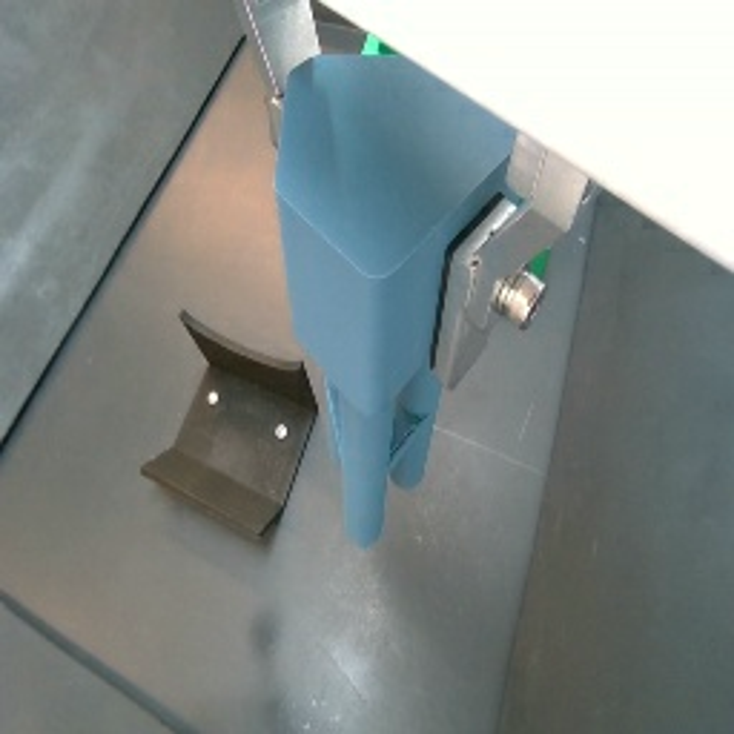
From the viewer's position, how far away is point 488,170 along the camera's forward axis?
0.356 feet

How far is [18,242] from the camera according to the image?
18.24 inches

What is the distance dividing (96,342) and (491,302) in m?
0.484

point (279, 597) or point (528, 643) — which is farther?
point (279, 597)

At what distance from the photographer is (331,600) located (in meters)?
0.368

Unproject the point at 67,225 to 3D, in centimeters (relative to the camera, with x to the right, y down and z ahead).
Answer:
(-32.1, -11.8, 48.9)

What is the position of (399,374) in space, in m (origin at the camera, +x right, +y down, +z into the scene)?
(0.012, 0.002, 0.129)

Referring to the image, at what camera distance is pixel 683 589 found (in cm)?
26.5

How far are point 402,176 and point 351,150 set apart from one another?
1.4 centimetres

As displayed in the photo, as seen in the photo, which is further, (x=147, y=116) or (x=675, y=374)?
(x=147, y=116)

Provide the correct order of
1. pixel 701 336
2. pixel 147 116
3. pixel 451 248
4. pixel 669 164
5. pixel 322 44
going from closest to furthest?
1. pixel 669 164
2. pixel 451 248
3. pixel 701 336
4. pixel 147 116
5. pixel 322 44

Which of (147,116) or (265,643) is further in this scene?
(147,116)

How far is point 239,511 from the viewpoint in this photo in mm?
371

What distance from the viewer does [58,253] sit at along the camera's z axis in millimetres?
483

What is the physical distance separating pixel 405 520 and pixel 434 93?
306 mm

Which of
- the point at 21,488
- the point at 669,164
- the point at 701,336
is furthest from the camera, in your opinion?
the point at 21,488

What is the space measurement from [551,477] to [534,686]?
123 mm

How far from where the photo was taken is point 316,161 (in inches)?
4.27

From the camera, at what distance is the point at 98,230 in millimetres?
506

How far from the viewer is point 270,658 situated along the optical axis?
0.357m

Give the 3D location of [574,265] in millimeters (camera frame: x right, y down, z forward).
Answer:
(220, -78, 453)

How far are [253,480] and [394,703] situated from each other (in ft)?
0.590

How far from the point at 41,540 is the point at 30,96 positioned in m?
0.353
